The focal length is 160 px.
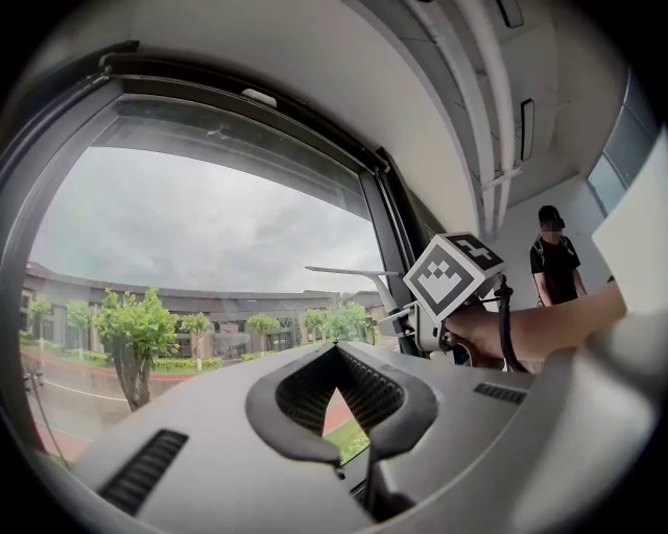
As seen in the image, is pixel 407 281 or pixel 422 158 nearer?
pixel 407 281

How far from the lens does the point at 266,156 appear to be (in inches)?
12.34

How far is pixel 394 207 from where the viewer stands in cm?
42.9

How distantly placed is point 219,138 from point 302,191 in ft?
0.761

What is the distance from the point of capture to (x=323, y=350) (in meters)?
0.091

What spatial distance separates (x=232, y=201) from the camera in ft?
0.860

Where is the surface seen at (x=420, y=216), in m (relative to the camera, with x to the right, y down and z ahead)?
(0.265, -0.152, 0.438)

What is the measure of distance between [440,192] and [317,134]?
845mm

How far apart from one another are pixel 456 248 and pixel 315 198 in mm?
346

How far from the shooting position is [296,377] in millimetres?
67

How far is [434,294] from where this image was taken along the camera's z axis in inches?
5.40

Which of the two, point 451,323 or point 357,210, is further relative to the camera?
point 357,210

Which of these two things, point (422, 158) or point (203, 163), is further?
point (422, 158)

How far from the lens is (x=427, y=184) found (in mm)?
731

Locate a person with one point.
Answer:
(553, 265)

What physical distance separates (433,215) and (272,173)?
1163mm

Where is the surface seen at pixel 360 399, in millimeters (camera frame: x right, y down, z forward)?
(16, 80, 76)

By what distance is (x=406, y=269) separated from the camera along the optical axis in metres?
0.385

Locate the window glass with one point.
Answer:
(208, 229)
